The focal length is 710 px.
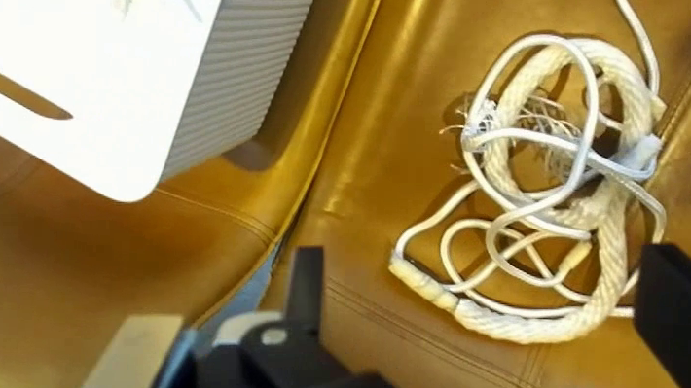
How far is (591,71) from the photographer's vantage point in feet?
1.584

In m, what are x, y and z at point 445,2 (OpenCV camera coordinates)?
(0.070, -0.135, 0.502)

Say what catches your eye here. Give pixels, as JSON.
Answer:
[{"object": "thick rope", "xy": [609, 256]}]

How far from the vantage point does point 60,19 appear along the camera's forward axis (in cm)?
56.8

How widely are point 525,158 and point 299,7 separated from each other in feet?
0.630

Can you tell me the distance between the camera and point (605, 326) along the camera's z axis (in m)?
0.527

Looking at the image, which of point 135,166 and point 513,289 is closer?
point 135,166

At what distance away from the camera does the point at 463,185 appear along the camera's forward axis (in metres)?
0.528

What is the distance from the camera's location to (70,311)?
427 mm

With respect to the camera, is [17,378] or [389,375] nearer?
[17,378]

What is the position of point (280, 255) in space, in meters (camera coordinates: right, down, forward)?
(-0.050, 0.048, 0.555)

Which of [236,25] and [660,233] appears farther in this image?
[660,233]

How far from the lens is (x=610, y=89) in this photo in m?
0.491

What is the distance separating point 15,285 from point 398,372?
263 millimetres

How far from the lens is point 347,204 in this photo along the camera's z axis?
54.7cm

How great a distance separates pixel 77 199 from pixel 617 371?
426mm

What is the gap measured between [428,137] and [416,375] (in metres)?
0.176

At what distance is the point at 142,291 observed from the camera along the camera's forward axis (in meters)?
0.458
